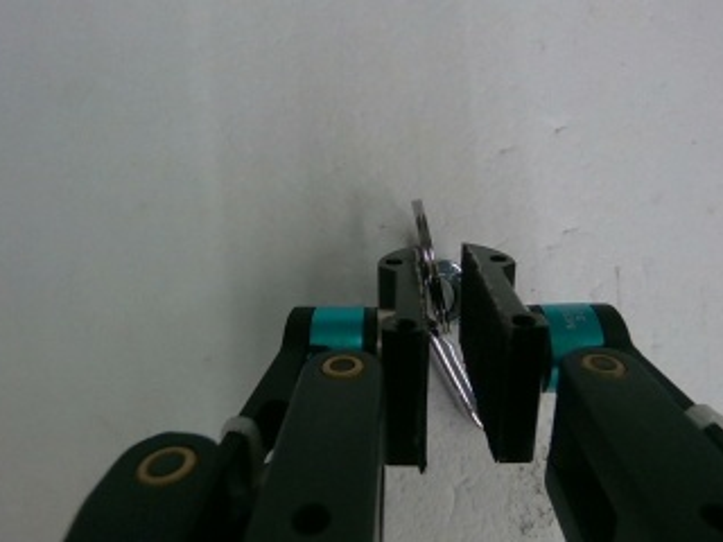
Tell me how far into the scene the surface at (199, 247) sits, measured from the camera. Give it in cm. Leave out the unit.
10.8
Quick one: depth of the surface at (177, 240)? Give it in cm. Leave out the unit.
10.6
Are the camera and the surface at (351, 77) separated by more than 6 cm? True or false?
True
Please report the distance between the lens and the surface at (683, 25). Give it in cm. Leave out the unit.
14.9
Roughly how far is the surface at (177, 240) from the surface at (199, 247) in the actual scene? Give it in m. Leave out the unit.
0.005
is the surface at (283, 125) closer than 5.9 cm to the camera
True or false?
False
